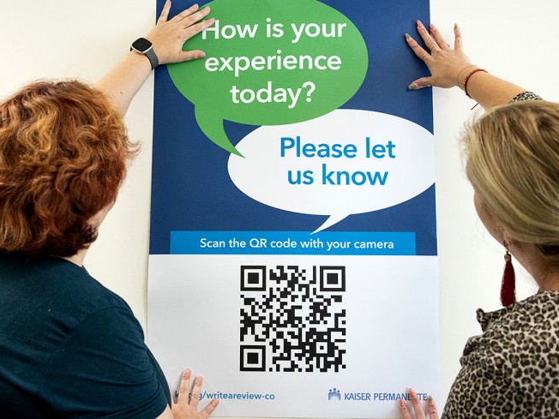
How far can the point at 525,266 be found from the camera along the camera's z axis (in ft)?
3.31

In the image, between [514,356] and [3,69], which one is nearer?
[514,356]

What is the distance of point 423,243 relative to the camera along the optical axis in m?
1.48

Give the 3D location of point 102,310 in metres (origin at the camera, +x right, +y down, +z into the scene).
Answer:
(-0.28, 0.16, 0.93)

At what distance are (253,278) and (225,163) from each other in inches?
12.3

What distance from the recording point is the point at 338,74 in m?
1.53

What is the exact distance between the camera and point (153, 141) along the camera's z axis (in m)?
1.56

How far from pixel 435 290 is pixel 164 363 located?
732mm

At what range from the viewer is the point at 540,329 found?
0.88 metres

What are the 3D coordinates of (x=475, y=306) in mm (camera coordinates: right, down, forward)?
(516, 255, 1504)

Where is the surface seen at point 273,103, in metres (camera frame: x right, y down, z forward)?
(-0.02, -0.28, 1.54)

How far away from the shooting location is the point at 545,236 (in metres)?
0.90

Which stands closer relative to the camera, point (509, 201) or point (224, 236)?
point (509, 201)

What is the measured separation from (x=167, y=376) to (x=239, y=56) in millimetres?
872

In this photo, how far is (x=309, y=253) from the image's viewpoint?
4.92ft

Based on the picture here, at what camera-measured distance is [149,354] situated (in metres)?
1.14

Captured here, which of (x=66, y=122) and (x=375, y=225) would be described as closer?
(x=66, y=122)

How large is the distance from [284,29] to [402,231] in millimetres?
627

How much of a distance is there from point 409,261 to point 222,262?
0.49 m

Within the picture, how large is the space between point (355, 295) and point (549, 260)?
0.62m

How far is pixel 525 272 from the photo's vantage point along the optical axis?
4.71ft
